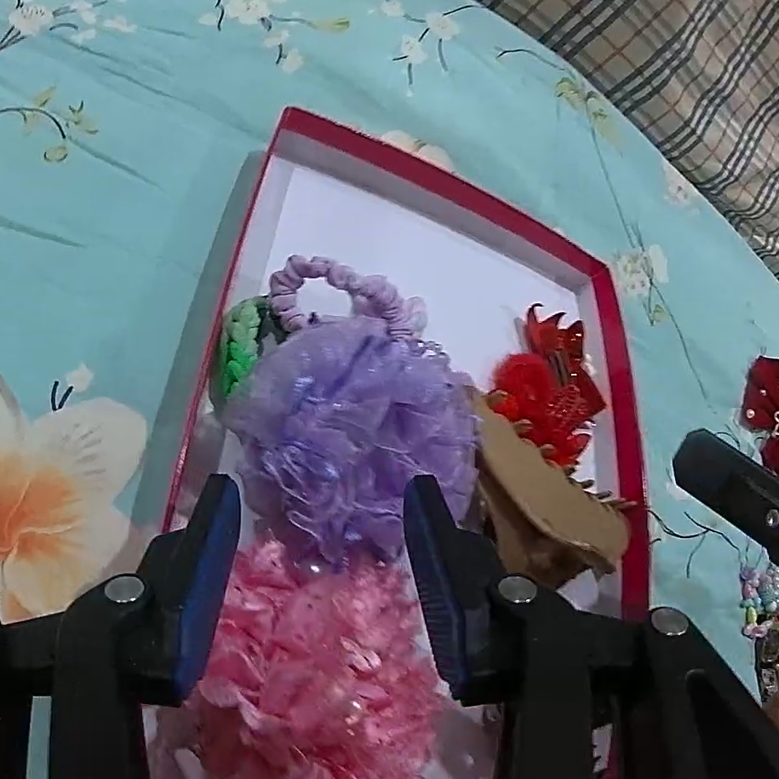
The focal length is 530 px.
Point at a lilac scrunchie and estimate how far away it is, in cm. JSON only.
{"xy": [348, 409], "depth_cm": 13.6}
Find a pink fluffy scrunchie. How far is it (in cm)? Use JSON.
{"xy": [315, 705], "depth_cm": 11.2}
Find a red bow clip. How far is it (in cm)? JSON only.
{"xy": [770, 413], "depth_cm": 33.0}
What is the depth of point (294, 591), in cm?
13.1
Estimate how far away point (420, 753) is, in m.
0.12
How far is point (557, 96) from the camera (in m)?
0.33
